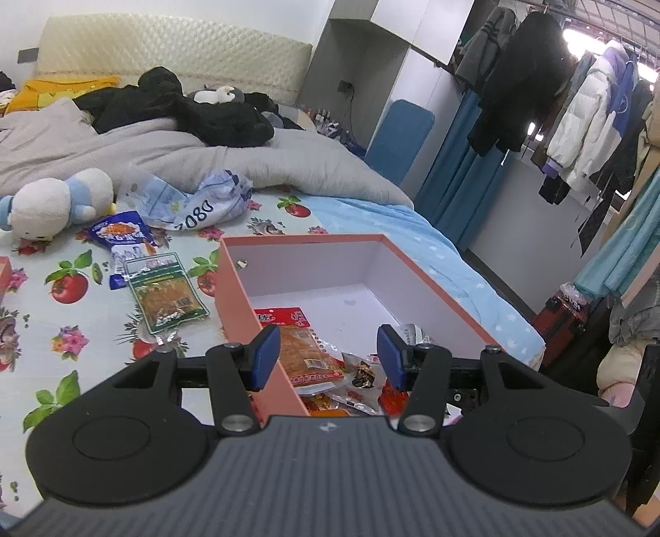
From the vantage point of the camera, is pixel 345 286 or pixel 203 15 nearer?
pixel 345 286

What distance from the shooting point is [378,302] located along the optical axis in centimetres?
58.7

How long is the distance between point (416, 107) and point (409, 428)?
1.940 meters

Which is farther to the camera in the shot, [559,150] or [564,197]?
[564,197]

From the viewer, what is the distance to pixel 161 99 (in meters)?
0.779

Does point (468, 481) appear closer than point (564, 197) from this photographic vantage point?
Yes

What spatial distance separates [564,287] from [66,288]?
6.731ft

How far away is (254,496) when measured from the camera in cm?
3.9

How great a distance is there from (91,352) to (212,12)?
1982mm

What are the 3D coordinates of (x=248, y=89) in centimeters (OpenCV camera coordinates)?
(-52.2, -109.0, 172.0)

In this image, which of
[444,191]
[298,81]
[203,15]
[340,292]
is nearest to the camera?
[340,292]

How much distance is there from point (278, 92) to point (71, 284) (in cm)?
187.7

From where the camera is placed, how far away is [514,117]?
1.156 meters

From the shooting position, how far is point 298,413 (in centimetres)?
23.7

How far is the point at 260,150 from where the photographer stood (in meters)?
0.823

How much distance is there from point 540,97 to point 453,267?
1065 mm

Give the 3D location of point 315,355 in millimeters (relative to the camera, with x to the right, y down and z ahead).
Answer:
(-18, 129, 400)

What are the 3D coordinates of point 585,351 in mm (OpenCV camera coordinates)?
(1271, 458, 1081)

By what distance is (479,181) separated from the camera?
2.111m

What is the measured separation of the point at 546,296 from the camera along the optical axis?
5.991ft

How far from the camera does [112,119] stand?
699 mm

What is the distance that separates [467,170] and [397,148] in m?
0.753

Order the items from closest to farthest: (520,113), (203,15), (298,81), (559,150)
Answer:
(559,150), (520,113), (203,15), (298,81)
